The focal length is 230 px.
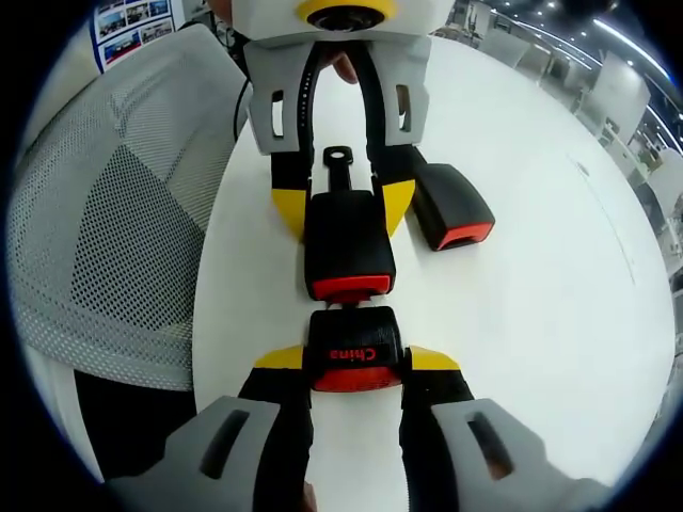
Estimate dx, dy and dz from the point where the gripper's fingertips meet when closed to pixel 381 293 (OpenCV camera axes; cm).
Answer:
(1.6, -4.0, 0.7)

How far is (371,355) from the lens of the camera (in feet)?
0.35

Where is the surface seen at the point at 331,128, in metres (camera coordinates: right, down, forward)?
(-0.019, -0.150, 0.235)

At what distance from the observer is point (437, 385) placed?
0.07 metres

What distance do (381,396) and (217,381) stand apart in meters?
0.11

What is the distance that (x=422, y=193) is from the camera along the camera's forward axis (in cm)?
15.6

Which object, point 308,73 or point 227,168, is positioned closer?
point 308,73

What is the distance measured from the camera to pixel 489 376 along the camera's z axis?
117 millimetres

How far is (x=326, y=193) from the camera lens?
0.15 metres

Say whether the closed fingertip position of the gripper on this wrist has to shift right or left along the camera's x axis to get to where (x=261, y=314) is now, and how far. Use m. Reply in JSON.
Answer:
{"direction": "left", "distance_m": 0.060}

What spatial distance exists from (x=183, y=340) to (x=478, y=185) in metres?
0.30

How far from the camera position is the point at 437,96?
29.7 cm

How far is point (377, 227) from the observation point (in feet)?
0.45

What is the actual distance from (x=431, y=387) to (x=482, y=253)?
0.13 meters

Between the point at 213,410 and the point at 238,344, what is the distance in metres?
0.08

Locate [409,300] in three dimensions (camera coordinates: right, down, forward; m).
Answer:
(0.041, 0.029, 0.144)

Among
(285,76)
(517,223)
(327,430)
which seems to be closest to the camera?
(285,76)

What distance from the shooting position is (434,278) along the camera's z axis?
0.497ft

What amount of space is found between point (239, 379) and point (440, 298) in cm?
14.4

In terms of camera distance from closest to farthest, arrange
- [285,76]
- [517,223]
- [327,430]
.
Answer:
1. [285,76]
2. [327,430]
3. [517,223]

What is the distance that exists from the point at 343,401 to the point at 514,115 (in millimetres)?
536

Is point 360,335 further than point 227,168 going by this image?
No

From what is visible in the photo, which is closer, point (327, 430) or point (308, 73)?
point (308, 73)

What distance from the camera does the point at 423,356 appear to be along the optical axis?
0.09 m

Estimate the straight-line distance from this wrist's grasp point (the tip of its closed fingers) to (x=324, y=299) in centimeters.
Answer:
4.1

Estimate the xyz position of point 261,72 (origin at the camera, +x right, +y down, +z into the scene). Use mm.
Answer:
(-41, -89, 76)

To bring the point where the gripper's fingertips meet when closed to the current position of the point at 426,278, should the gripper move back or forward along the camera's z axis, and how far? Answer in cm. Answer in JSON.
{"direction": "forward", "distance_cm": 2.6}
